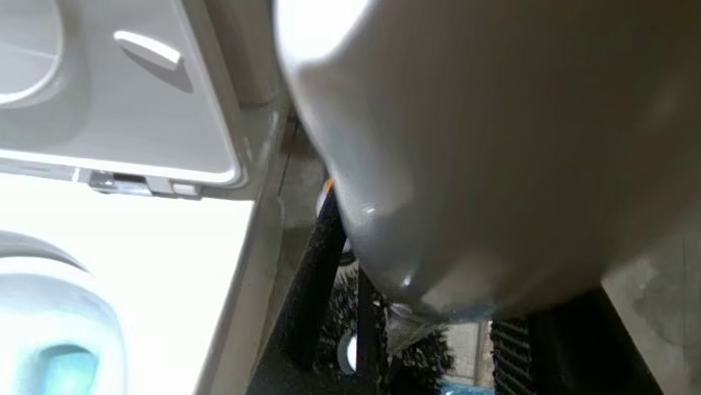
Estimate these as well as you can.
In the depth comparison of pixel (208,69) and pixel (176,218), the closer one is pixel (208,69).
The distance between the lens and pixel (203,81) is 453 millimetres.
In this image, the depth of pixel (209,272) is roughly 567 millimetres.
